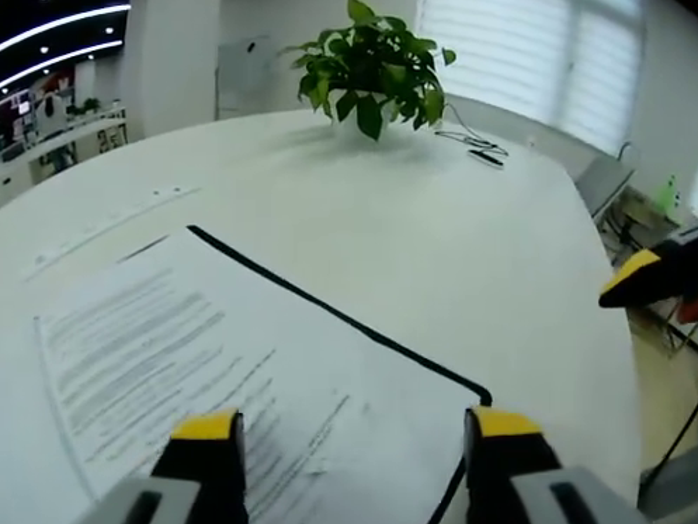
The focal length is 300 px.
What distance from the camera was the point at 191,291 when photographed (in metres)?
0.199

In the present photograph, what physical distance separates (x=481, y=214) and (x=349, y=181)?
20.1 cm

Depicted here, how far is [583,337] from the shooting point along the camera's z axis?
0.204 m

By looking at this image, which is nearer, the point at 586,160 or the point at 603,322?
the point at 603,322

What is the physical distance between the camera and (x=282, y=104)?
8.463ft

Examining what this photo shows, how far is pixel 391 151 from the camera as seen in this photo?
25.28 inches

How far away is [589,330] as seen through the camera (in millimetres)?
211

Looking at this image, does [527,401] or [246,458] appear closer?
[246,458]

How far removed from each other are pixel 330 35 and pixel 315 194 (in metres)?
0.425

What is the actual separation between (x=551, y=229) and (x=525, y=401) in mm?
355

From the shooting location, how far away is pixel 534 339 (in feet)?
0.660

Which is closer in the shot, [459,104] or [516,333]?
[516,333]

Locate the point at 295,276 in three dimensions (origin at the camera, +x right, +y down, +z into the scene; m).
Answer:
(-0.043, 0.011, 0.239)

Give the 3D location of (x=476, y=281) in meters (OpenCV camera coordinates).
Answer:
(0.119, 0.017, 0.259)

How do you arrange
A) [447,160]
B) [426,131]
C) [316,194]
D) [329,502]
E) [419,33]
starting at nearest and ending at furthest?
1. [329,502]
2. [316,194]
3. [447,160]
4. [426,131]
5. [419,33]

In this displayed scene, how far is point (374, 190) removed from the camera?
0.413 meters

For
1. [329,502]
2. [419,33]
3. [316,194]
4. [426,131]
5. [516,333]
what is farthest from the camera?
[419,33]

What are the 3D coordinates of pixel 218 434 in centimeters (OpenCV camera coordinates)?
(-4.3, 5.6, 7.8)

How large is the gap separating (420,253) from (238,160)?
1.271 ft

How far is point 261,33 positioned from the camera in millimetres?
2292

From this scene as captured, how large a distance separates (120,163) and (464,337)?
0.750m

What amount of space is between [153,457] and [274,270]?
17.3 centimetres

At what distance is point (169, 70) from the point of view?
70.26 inches
